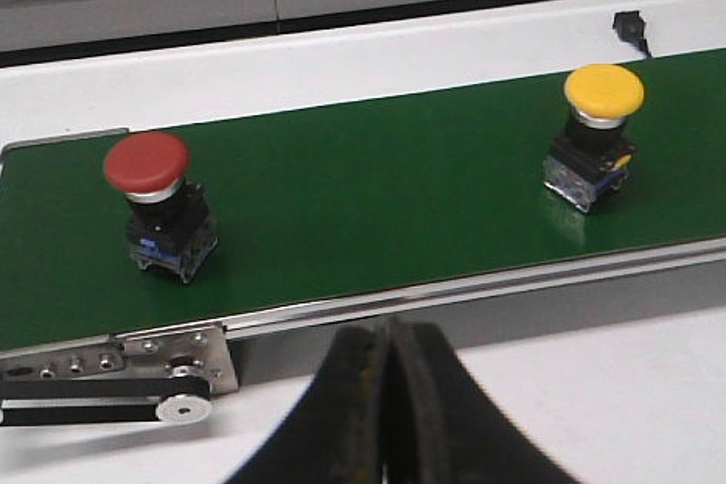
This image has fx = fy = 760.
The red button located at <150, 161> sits 354 mm from the camera.
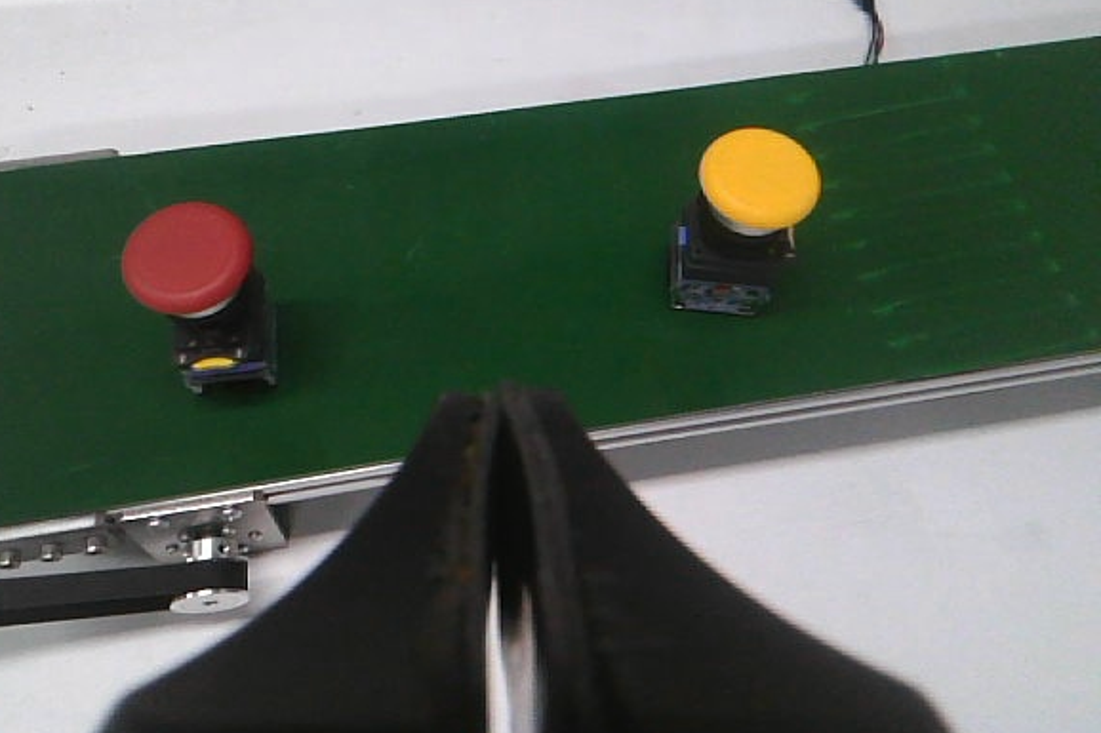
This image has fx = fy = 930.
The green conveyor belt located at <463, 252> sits 370 mm from the camera.
